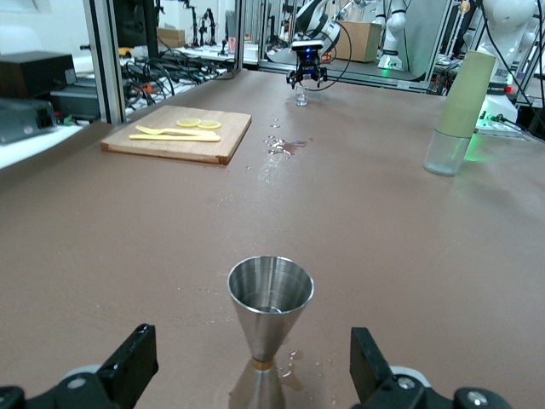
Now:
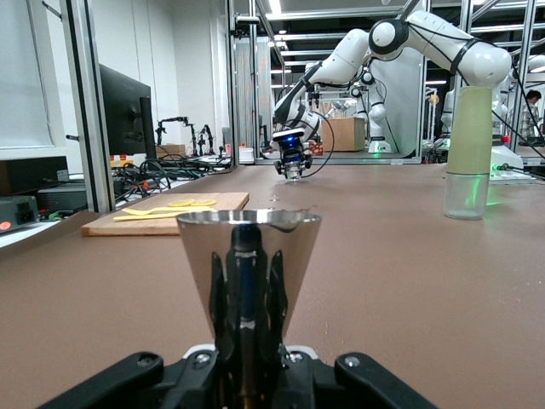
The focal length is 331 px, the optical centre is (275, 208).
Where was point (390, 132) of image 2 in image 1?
[405, 46]
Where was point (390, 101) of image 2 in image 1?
[413, 10]
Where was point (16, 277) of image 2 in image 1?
[58, 190]
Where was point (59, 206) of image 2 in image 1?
[71, 110]
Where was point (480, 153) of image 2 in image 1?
[468, 119]
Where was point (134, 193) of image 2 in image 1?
[140, 99]
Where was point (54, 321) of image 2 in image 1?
[103, 237]
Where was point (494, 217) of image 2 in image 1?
[465, 175]
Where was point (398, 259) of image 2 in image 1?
[370, 210]
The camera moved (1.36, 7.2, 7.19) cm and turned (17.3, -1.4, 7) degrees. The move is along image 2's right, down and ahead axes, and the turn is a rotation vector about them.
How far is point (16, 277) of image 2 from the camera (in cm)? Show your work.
Match in image 1: (58, 190)
Lens distortion: small
Corrected for the turn = (58, 190) rotated by (-17.3, 1.4, -7) degrees = (66, 318)
Disparity in x = 66 - 16 = 50 px
Pixels from centre = 66 - 275 = -209 px
Depth = (focal length × move right - pixels from centre × move ahead) / disparity = (331 × 1.36 - (-209) × 7.19) / 50 = (450.16 - (-1502.71)) / 50 = 1952.87 / 50 = 39.1 cm
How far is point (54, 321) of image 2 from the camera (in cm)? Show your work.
Match in image 1: (103, 237)
Lens distortion: small
Corrected for the turn = (103, 237) rotated by (-17.3, 1.4, -7) degrees = (110, 365)
Disparity in x = 110 - 54 = 56 px
Pixels from centre = 110 - 275 = -165 px
Depth = (focal length × move right - pixels from centre × move ahead) / disparity = (331 × 1.36 - (-165) × 7.19) / 56 = (450.16 - (-1186.35)) / 56 = 1636.51 / 56 = 29.2 cm
